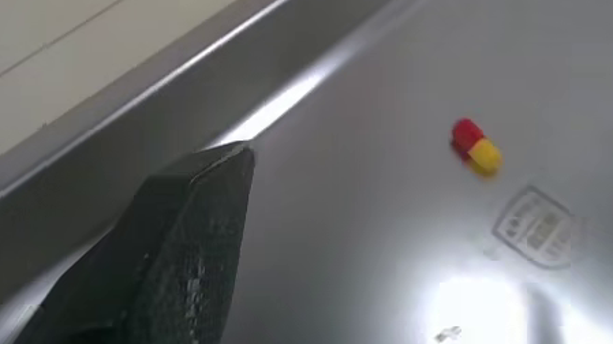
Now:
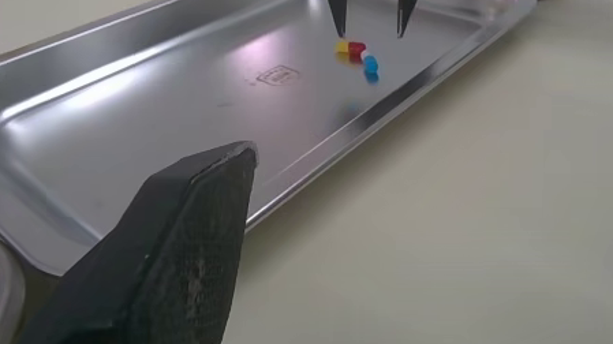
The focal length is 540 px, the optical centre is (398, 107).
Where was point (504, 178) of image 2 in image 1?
out of view
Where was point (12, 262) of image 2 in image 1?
out of view
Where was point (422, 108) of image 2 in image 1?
out of view
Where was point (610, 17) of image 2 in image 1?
out of view
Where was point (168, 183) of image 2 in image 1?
on the gripper
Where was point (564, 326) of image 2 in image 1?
out of view
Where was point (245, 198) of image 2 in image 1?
on the gripper
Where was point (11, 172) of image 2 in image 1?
out of view
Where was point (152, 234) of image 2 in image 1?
on the gripper
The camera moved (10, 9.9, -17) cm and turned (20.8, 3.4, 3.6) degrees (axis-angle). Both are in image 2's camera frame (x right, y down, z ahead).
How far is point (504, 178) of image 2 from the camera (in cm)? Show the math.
Match in image 1: out of view, so can't triangulate
Estimated depth ≈ 21.7 cm
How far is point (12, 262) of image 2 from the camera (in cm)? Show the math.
Match in image 1: out of view, so can't triangulate
Estimated depth ≈ 15.8 cm
